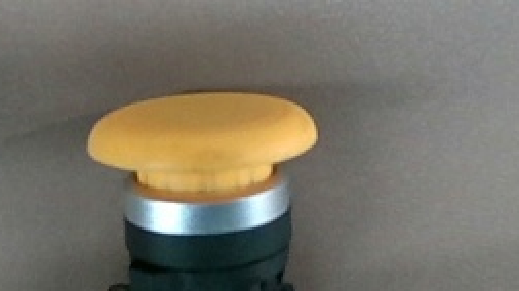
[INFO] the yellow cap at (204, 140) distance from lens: 13.9 centimetres
